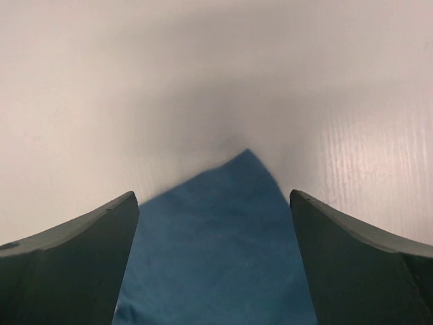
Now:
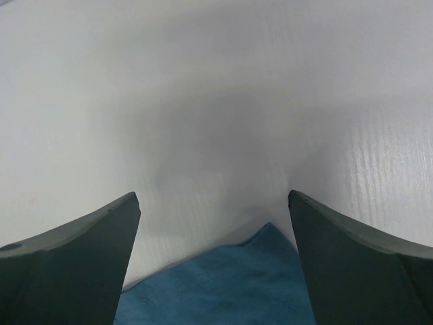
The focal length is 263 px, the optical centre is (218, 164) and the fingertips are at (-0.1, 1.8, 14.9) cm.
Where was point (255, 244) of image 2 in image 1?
[235, 167]
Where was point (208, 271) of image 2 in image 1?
[194, 194]
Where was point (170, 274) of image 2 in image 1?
[162, 200]
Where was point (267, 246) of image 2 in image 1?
[244, 168]
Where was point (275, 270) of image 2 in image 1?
[250, 189]
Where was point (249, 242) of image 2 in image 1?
[230, 165]
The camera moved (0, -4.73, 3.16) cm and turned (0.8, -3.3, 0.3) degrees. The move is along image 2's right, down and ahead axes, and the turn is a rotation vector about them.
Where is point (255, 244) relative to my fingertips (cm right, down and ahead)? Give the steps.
Same point in image 1: (235, 167)
Lens distortion: small
Without the rotation = (235, 167) rotated by (-0.8, 3.3, -0.3) degrees = (250, 171)
Disparity in y = 171 − 244 = -73 px
Pixels from centre = 171 − 164 = 7 px
Depth = (focal length × move down − pixels from centre × move ahead) / disparity = (263 × (-4.73) − 7 × 3.16) / (-73) = (-1243.99 − 22.12) / (-73) = -1266.11 / (-73) = 17.3 cm
Right of the camera = (x − centre x) × depth / focal length = (255 − 218) × 17.3 / 263 = 2.4 cm
Down from the camera = (y − centre y) × depth / focal length = (244 − 164) × 17.3 / 263 = 5.3 cm
From the fingertips = (right, down, depth) − fingertips = (2.4, 5.3, 17.3) − (-0.1, 1.8, 14.9) = (2.5, 3.5, 2.4) cm
Between the fingers? no
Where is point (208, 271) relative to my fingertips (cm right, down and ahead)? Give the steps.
Same point in image 1: (194, 194)
Lens distortion: small
Without the rotation = (194, 194) rotated by (-0.8, 3.3, -0.3) degrees = (209, 198)
Disparity in y = 198 − 271 = -73 px
Pixels from centre = 198 − 164 = 34 px
Depth = (focal length × move down − pixels from centre × move ahead) / disparity = (263 × (-4.73) − 34 × 3.16) / (-73) = (-1243.99 − 107.44) / (-73) = -1351.43 / (-73) = 18.5 cm
Right of the camera = (x − centre x) × depth / focal length = (208 − 218) × 18.5 / 263 = -0.7 cm
Down from the camera = (y − centre y) × depth / focal length = (271 − 164) × 18.5 / 263 = 7.5 cm
From the fingertips = (right, down, depth) − fingertips = (-0.7, 7.5, 18.5) − (-0.1, 1.8, 14.9) = (-0.6, 5.7, 3.6) cm
Between the fingers? no
